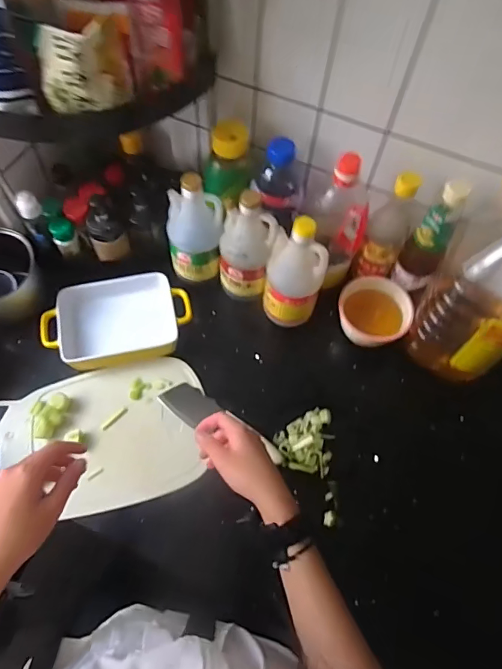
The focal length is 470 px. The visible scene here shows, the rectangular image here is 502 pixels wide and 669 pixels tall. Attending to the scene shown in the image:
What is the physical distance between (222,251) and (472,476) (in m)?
0.518

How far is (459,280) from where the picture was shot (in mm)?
634

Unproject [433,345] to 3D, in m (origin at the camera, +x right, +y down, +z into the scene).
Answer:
(0.296, 0.018, 0.761)

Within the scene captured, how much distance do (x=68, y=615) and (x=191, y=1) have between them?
79.8 centimetres

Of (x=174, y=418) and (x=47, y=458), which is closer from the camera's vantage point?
(x=47, y=458)

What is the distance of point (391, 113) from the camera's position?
63.2cm

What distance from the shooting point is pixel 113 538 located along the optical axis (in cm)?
66.2

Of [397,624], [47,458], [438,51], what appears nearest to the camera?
[47,458]

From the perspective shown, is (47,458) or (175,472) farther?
(175,472)

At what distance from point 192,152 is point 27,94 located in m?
0.343

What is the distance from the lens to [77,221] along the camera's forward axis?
789mm

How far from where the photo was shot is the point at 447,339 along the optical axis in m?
0.762

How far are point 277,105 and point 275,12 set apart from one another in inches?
4.94

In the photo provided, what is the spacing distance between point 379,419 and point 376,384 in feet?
0.194

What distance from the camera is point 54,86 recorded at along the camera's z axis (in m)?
0.544

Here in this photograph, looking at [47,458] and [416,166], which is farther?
[416,166]

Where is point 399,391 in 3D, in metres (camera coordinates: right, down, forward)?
(0.243, 0.094, 0.769)

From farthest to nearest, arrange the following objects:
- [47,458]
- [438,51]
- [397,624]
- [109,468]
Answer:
[109,468] > [397,624] > [438,51] > [47,458]

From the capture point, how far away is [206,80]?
64.3cm

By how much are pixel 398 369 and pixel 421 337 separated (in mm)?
66

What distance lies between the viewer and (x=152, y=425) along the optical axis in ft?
2.373

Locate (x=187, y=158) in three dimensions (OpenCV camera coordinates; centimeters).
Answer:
(-11.8, -32.5, 86.6)

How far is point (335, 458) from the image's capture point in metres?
0.706
